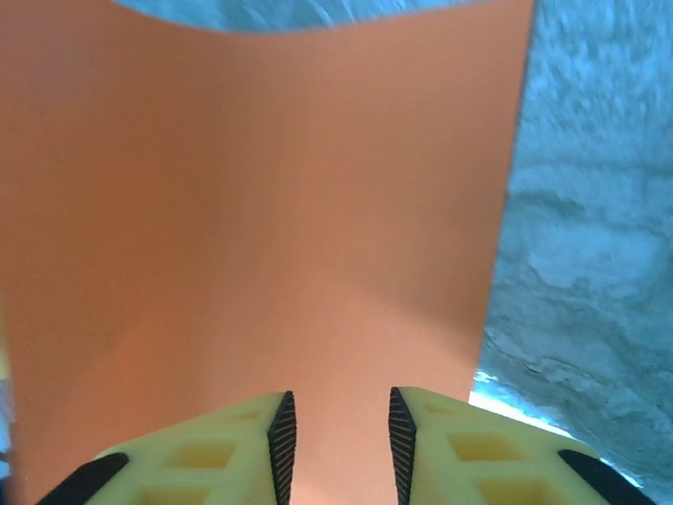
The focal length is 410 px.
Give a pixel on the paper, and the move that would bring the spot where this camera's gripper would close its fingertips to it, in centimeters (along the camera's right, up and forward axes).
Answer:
(263, 210), offset (-2.7, 5.0, 5.0)

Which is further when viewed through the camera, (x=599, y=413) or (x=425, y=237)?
(x=425, y=237)

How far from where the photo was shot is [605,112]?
0.081m

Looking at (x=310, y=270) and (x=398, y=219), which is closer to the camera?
(x=398, y=219)

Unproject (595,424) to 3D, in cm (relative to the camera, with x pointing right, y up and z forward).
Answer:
(5.7, -3.8, 8.9)

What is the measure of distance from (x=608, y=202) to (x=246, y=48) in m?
0.118

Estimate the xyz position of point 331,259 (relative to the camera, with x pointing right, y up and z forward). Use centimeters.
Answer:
(-0.2, -0.2, 13.1)

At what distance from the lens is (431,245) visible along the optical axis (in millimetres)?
109

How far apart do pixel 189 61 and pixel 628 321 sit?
0.483ft

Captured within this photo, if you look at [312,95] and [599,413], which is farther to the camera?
[312,95]

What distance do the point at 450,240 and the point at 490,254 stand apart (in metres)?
0.011

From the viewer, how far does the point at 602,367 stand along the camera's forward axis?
8.7 cm

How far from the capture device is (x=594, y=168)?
0.083m

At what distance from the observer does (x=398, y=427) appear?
0.275ft

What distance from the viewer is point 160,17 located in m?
0.176

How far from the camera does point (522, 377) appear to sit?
98 millimetres

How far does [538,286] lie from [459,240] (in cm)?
2.1

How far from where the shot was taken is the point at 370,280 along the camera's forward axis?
0.403ft
